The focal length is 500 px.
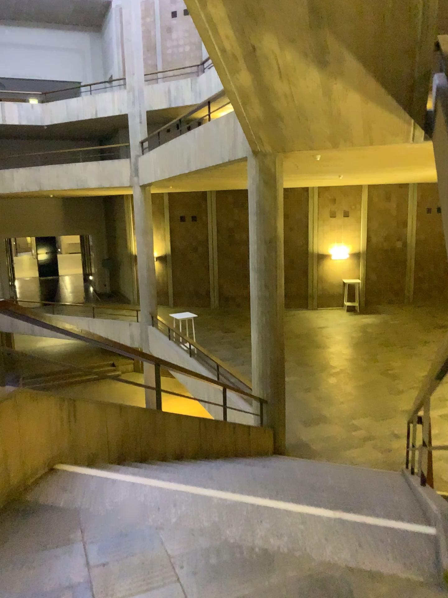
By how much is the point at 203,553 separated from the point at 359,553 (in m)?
0.61

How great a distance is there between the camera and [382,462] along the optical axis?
14.8ft

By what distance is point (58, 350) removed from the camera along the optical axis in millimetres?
2910

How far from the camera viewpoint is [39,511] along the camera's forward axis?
2.29 m

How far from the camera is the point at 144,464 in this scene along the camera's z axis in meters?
3.22

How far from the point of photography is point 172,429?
425 cm

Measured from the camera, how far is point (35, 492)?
244 centimetres

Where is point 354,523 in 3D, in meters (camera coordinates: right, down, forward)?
(0.57, 1.00, 2.14)

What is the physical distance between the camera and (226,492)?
7.91 ft

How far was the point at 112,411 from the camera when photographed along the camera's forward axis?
3.34 metres

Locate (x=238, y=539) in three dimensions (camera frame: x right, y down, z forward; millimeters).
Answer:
(62, 1019, 2049)

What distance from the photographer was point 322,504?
230 centimetres

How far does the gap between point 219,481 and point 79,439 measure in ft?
2.87

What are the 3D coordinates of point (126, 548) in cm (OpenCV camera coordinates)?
(-39, 104, 201)
